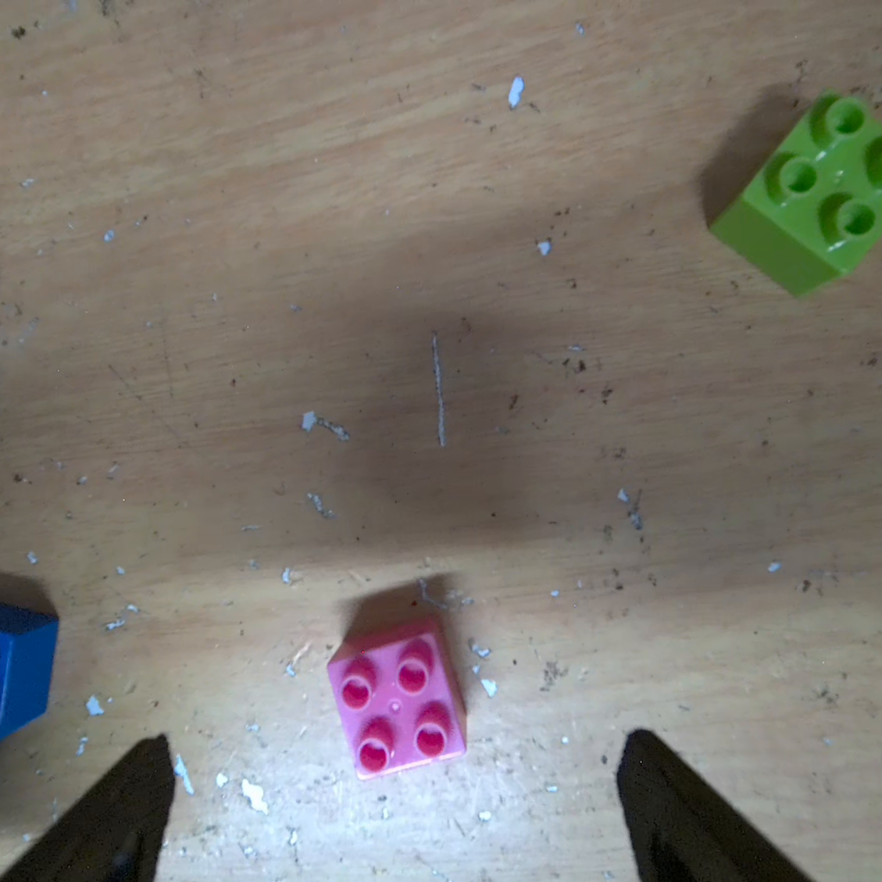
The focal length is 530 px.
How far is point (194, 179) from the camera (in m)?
0.174
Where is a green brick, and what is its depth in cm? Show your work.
Position in the image: (823, 191)
Endpoints: (774, 152), (876, 240)
Apparent size = √((876 - 774)² + (240 - 152)²) = 135 px
Physical size ≈ 3.1 cm
Distance from the camera = focal length · physical size / apparent size = 530 · 3.1 / 135 = 12.2 cm
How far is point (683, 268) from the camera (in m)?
0.152
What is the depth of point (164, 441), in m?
0.174
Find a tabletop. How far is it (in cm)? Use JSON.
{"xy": [514, 486], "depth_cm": 15.8}
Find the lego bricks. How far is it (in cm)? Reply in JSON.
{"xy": [396, 698], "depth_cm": 14.2}
